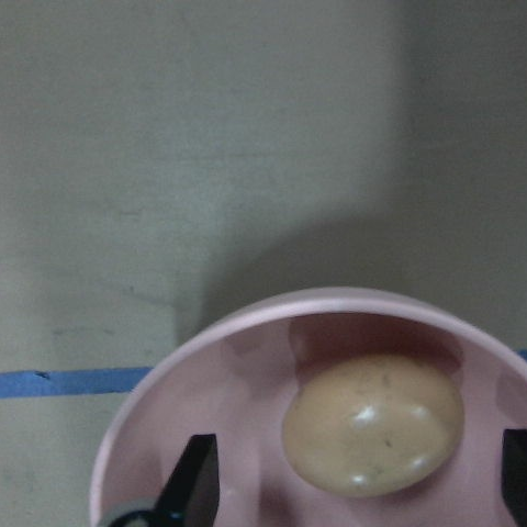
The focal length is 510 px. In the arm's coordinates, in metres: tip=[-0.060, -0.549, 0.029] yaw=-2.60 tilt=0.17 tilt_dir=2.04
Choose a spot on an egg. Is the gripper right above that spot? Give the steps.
Egg: pixel (372, 423)
Where the gripper would land: (356, 447)
Gap right in the picture: about 0.005 m
Gap up in the picture: about 0.009 m
Picture right, in the arm's axes = (cos(yaw), sin(yaw)) = (cos(-2.60), sin(-2.60)) = (-0.857, -0.516)
Picture up, in the arm's axes = (-sin(yaw), cos(yaw)) = (0.516, -0.857)
Move = gap right * picture right + gap up * picture up = 0.005 * (-0.857, -0.516) + 0.009 * (0.516, -0.857) = (0.000, -0.010) m
Target = tip + move = (-0.060, -0.549) + (0.000, -0.010) = (-0.060, -0.559) m
Distance to move = sqrt(0.000^2 + (-0.010)^2) = 0.010 m
Lined up (within 0.02 m)? 0.010 < 0.02, so yes
